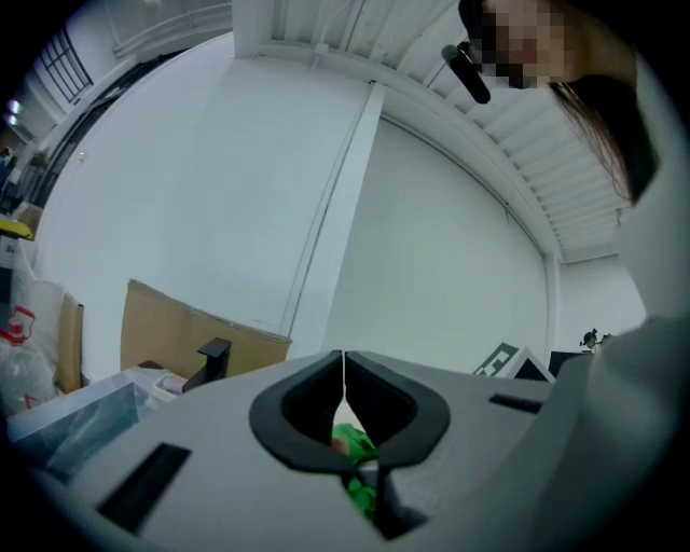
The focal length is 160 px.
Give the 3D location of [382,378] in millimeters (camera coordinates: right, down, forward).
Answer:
(19, 52, 71)

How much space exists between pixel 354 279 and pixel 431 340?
582mm

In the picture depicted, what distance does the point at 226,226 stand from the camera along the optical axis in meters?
0.45

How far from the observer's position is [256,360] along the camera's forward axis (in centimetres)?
38.7

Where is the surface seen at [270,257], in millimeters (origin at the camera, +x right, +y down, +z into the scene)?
(-224, -50, 473)

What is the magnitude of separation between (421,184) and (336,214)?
83.8cm

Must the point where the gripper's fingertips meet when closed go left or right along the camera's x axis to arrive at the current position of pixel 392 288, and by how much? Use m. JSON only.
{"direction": "right", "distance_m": 0.244}

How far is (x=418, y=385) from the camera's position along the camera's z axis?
0.06 metres

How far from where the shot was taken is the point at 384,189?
0.89 meters

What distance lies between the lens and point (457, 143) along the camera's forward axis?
42.19 inches

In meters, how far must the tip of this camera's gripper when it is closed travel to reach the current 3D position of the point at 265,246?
0.46

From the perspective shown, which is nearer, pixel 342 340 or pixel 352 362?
pixel 352 362

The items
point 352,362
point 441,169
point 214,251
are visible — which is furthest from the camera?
point 441,169

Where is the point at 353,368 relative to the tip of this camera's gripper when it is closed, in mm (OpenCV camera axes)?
(-2, 6, -17)

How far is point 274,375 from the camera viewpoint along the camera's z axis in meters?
0.07

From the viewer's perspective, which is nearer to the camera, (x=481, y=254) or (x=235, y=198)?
(x=235, y=198)

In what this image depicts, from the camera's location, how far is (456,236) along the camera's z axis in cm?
100.8

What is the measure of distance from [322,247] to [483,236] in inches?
56.69

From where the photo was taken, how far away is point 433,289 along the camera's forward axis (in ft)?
2.87

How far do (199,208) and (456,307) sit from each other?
1.39 metres

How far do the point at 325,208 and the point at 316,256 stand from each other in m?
0.18

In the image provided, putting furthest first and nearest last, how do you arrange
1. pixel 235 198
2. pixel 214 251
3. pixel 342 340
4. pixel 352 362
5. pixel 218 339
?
pixel 342 340, pixel 235 198, pixel 214 251, pixel 218 339, pixel 352 362

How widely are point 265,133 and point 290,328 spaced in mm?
797

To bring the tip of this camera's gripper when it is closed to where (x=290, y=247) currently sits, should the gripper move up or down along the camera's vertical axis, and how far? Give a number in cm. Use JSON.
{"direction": "up", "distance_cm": 13.5}

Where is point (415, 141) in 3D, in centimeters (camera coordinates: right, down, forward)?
(61.1, -111.2, 108.0)

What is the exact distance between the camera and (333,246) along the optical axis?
512 millimetres

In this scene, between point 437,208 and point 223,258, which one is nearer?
point 223,258
